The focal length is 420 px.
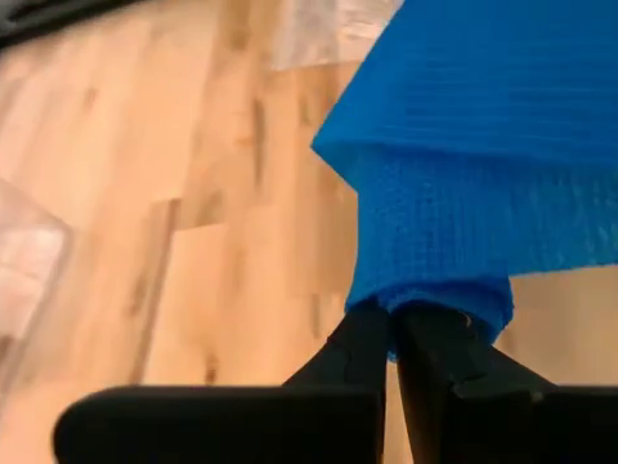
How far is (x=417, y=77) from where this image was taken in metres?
0.112

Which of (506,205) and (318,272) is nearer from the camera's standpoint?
(506,205)

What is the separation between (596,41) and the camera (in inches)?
4.10

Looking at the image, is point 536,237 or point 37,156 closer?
point 536,237

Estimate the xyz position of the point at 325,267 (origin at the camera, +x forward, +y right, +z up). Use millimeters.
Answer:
(273, 11, -23)

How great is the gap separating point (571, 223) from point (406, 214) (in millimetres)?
39

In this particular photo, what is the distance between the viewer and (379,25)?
0.368 m

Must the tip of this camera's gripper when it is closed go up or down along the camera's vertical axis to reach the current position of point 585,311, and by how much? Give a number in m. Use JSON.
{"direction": "down", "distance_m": 0.021}

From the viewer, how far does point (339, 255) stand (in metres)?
0.273

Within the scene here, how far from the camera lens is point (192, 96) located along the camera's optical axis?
1.362 ft

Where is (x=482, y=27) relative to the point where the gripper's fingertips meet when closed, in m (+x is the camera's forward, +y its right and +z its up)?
(0.005, 0.028, 0.077)

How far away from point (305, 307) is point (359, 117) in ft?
0.556

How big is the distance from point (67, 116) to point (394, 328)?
506 mm

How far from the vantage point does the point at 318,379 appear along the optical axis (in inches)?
2.37

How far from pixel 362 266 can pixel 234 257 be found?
218mm

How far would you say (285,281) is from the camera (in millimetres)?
279

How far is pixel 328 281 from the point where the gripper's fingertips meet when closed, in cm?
16.0

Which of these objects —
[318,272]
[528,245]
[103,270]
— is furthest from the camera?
[103,270]

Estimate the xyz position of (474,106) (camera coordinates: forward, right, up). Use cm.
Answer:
(10.4, 4.3, 3.2)

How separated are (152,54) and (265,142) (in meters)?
0.225

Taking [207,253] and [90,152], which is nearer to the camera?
[207,253]

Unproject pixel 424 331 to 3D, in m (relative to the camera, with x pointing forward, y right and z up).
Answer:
(0.075, 0.021, -0.018)

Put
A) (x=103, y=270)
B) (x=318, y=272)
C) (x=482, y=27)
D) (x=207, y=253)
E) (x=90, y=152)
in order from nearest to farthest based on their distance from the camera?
(x=482, y=27) < (x=318, y=272) < (x=207, y=253) < (x=103, y=270) < (x=90, y=152)

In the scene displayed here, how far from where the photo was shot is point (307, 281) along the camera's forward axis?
0.273 meters

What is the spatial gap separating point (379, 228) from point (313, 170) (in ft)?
0.736

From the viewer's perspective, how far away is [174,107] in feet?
1.369

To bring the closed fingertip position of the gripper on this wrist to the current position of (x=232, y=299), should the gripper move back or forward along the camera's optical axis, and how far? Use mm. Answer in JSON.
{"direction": "forward", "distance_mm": 180}
